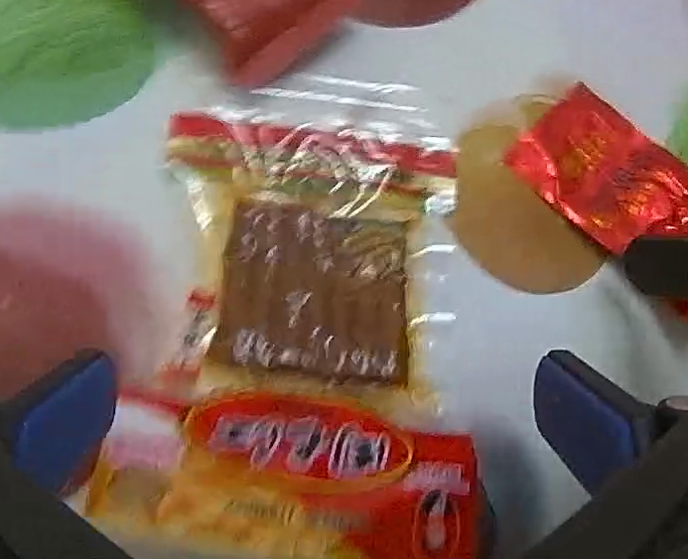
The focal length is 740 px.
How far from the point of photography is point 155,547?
0.546 ft

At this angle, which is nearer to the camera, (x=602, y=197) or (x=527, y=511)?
(x=527, y=511)

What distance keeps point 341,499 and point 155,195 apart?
10.9 cm

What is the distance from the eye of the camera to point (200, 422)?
18.1cm

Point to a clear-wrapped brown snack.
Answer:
(309, 282)

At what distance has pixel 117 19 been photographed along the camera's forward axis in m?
0.249

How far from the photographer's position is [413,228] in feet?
0.773

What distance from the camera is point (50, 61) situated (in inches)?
9.32

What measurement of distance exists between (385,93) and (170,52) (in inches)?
3.07

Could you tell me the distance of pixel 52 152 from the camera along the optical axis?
8.82 inches

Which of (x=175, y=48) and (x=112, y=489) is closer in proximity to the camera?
(x=112, y=489)

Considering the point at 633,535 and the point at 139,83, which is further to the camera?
the point at 139,83

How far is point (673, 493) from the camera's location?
7.8cm

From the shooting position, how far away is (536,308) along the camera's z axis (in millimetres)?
232

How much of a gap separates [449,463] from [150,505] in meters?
0.076

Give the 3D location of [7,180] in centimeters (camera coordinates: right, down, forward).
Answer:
(-10.6, -2.9, 21.7)

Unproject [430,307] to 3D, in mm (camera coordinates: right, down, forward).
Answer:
(26, 9, 226)

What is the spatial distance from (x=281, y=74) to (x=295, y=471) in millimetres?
140
